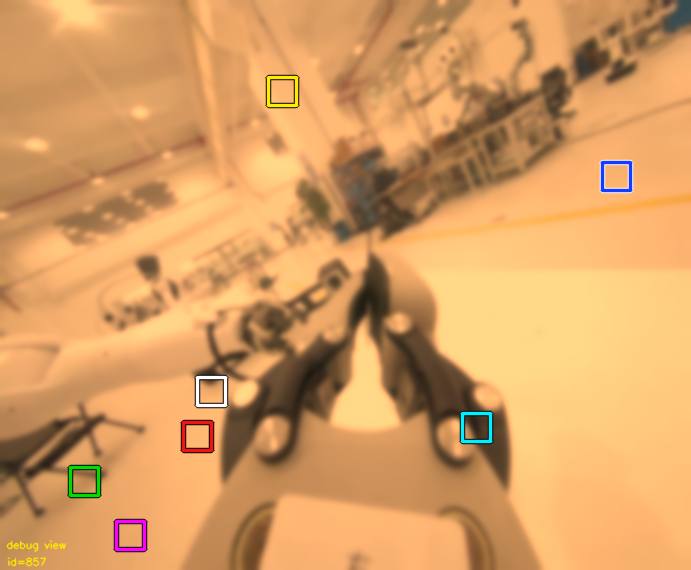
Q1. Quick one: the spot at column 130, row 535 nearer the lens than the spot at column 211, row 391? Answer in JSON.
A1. {"estimate": true}

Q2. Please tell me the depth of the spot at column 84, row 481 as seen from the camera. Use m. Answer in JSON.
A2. {"estimate_m": 2.24}

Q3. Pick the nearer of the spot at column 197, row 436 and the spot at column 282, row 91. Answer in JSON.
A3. {"estimate": "spot at column 197, row 436"}

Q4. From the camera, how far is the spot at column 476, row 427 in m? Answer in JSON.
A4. {"estimate_m": 0.06}

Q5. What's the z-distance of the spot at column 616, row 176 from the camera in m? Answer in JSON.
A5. {"estimate_m": 2.09}

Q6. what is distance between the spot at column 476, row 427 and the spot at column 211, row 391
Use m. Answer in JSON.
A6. {"estimate_m": 3.21}

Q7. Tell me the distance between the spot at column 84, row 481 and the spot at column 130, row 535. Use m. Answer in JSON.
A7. {"estimate_m": 1.62}

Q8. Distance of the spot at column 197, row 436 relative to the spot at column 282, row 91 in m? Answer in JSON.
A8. {"estimate_m": 5.20}

